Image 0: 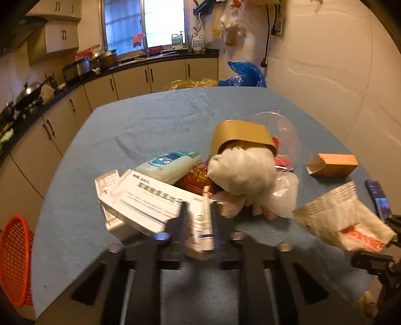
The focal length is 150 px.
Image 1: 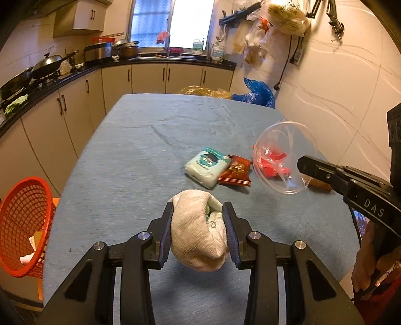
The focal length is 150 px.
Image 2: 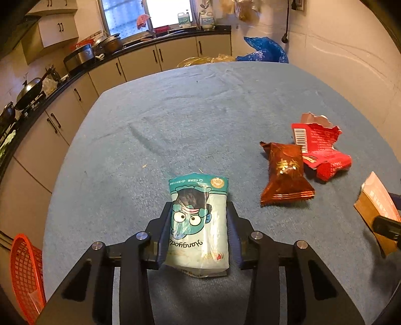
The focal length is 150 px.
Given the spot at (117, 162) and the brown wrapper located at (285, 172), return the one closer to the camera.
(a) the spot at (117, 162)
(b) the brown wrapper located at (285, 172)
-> (b)
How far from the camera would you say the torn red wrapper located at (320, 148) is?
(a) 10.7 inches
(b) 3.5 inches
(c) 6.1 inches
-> (c)
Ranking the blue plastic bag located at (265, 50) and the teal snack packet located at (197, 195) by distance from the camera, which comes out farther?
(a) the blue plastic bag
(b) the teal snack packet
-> (a)
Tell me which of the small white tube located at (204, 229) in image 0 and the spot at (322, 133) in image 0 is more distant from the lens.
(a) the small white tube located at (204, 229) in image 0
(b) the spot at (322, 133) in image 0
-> (b)
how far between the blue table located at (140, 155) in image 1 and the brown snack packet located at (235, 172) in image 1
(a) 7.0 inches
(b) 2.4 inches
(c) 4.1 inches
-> (a)
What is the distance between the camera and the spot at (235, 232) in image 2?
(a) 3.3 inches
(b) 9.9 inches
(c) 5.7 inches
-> (a)
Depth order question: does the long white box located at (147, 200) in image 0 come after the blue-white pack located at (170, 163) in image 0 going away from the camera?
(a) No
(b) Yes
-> (a)
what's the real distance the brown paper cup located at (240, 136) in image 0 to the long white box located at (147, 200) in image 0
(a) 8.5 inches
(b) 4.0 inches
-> (b)
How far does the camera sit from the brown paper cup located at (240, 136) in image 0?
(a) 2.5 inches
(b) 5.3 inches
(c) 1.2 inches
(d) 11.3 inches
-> (b)
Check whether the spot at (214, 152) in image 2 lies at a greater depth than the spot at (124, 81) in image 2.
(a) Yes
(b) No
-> (b)
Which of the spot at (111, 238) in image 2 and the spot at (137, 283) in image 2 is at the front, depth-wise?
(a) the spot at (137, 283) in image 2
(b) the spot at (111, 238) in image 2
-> (a)
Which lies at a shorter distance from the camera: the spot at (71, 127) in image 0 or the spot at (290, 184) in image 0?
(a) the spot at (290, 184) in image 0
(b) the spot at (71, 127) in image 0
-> (a)
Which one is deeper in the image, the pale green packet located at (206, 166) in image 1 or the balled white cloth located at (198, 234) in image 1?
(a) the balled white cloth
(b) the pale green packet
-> (b)
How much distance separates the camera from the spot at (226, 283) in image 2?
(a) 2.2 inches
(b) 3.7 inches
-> (b)
